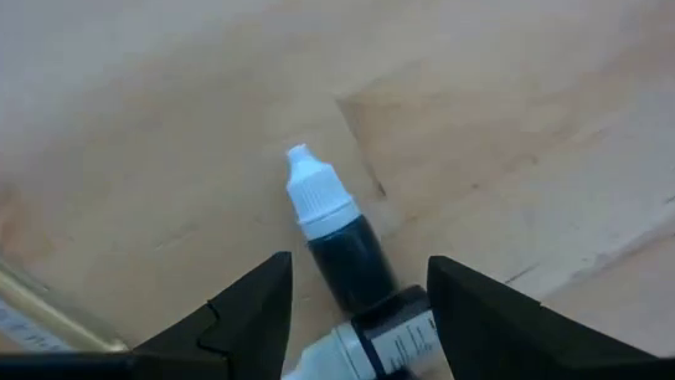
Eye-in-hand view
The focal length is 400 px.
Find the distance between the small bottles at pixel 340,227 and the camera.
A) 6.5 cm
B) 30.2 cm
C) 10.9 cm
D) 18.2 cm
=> C
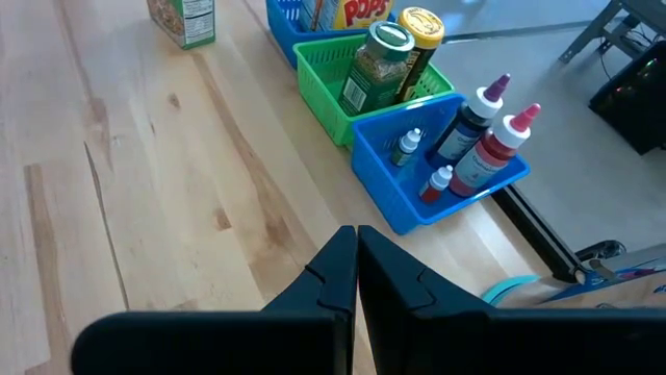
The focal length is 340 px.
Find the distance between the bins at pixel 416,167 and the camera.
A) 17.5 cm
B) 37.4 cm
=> B
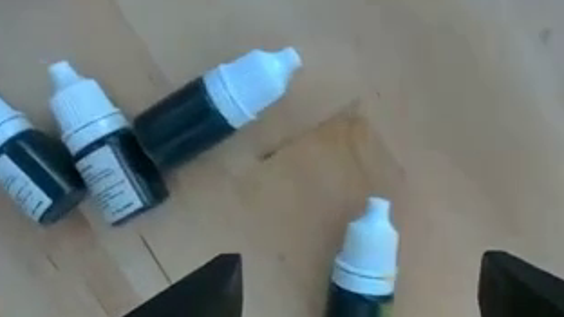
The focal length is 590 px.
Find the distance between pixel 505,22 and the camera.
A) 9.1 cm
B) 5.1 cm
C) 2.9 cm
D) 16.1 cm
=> D
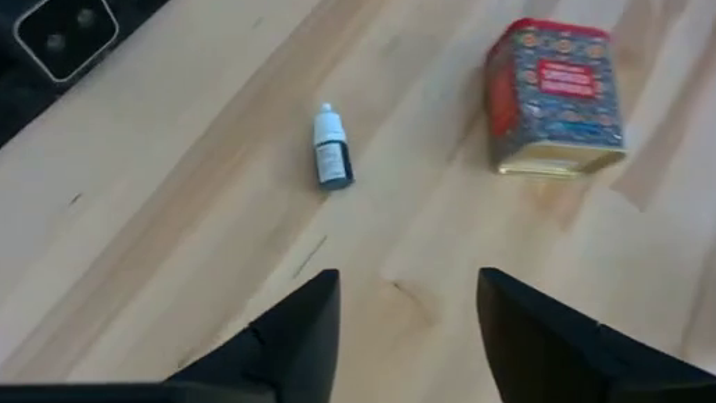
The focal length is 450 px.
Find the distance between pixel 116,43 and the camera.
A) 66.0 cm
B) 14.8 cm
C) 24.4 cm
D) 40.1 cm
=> C
